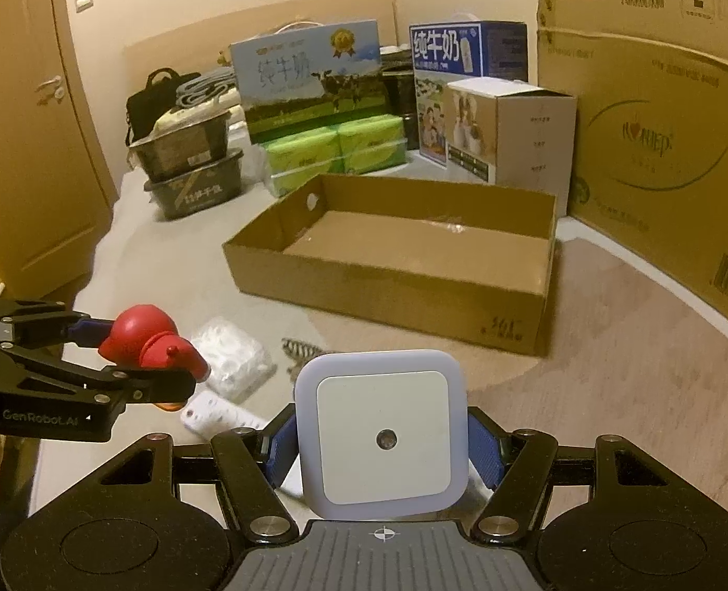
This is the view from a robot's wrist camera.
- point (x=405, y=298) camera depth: 33.3 centimeters
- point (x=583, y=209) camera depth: 47.4 centimeters
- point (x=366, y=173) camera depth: 70.3 centimeters
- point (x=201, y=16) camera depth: 129.2 centimeters
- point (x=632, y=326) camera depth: 31.7 centimeters
